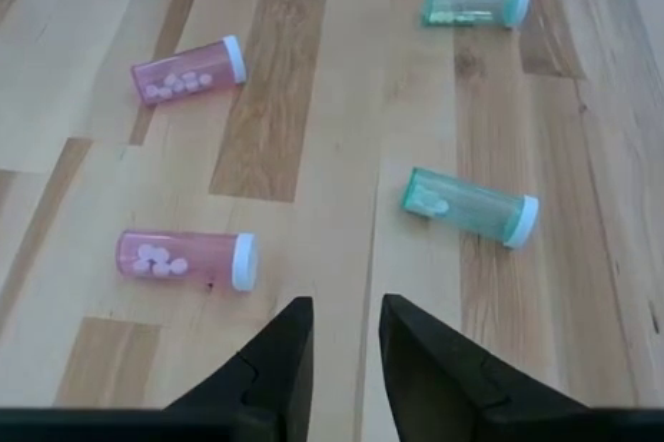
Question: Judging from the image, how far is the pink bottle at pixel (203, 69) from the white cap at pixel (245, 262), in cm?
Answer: ~12.8cm

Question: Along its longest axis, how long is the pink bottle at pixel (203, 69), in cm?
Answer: ~6.1cm

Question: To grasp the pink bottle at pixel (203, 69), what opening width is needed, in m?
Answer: ~0.023m

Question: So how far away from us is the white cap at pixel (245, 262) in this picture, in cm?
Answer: ~20.9cm

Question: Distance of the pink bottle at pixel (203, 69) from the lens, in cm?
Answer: ~26.8cm

